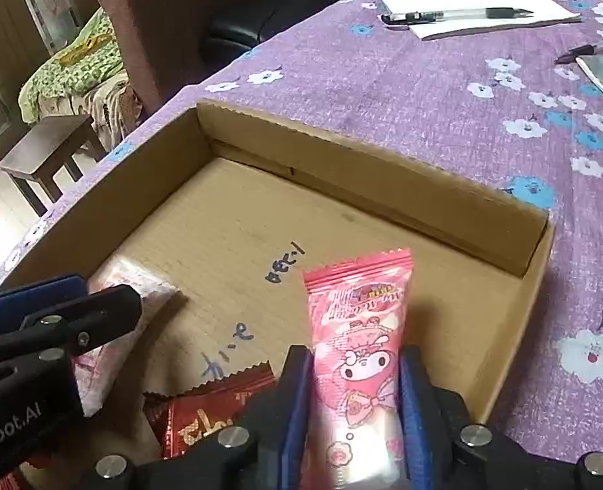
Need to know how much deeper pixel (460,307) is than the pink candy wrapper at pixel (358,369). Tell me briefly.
Pixel (460,307) is 5 cm farther back.
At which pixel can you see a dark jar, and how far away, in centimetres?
I don't see the dark jar anywhere in the frame.
